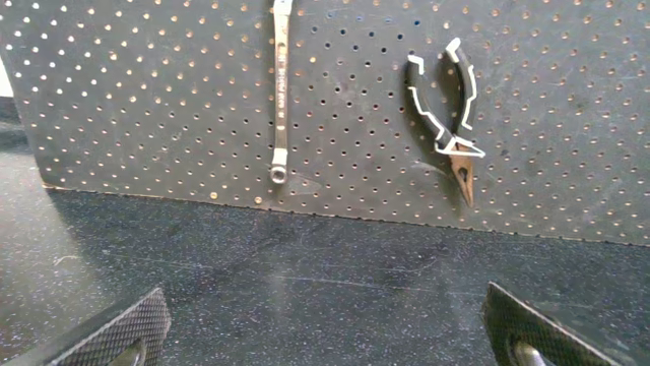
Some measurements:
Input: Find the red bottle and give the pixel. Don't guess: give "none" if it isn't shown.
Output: none
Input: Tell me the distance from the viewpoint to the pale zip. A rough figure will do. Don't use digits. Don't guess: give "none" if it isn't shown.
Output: none
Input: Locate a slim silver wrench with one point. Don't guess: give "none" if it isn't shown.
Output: (279, 92)
